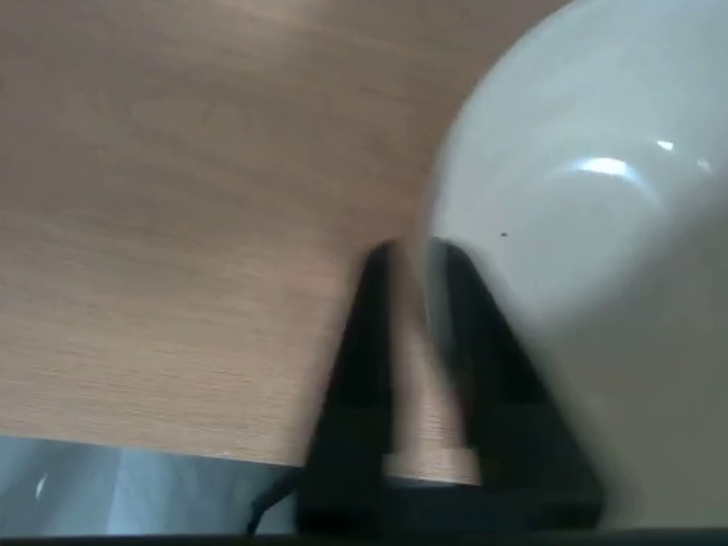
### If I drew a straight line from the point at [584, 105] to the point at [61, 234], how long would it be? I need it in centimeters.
~15 centimeters

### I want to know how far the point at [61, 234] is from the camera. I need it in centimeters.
~13 centimeters

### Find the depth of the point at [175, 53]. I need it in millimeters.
~132 millimeters

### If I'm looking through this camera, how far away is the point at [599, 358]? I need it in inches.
~6 inches

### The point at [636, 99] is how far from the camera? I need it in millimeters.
~140 millimeters

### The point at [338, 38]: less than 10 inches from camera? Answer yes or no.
Yes

